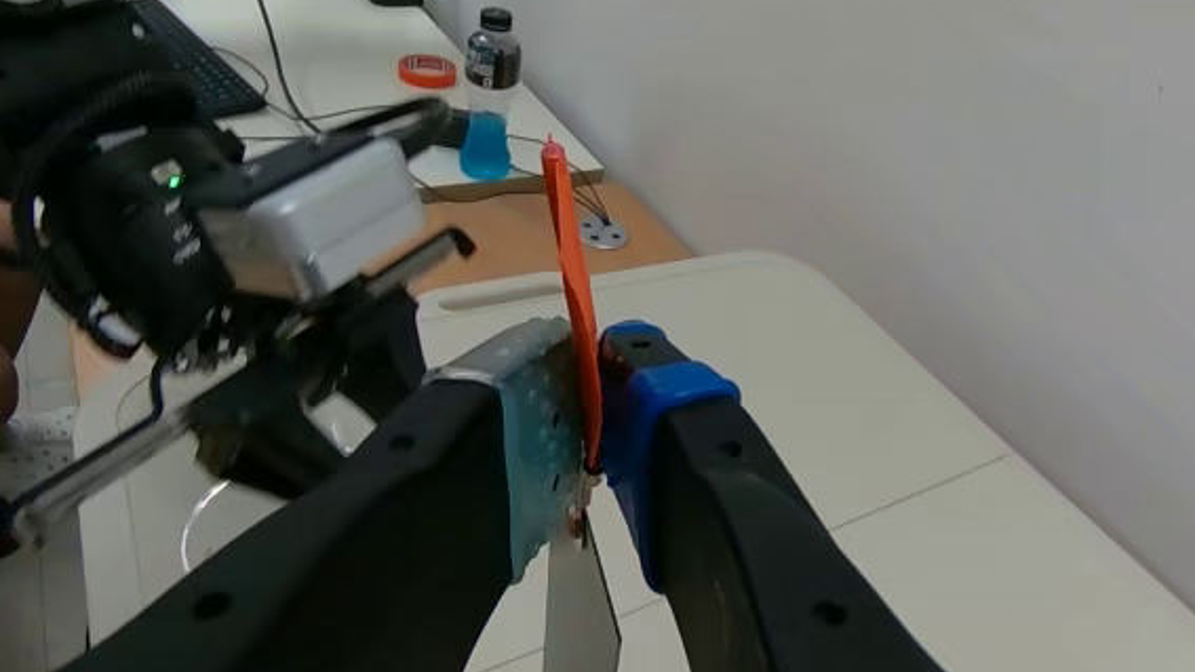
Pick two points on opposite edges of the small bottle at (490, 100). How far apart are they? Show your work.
True size ≈ 22.6 cm
Edges: (485, 180), (496, 10)
Apparent size = sqrt((496 - 485)^2 + (180 - 10)^2) = 170 px
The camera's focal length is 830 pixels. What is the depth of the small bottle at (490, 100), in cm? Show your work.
Distance from the camera = focal length * true size / apparent size = 830 * 22.6 / 170 = 110.3 cm
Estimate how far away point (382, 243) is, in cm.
22.4
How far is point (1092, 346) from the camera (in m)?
0.65
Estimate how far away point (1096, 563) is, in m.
0.51
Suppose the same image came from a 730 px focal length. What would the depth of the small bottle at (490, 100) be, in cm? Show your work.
Distance from the camera = focal length * true size / apparent size = 730 * 22.6 / 170 = 97.0 cm
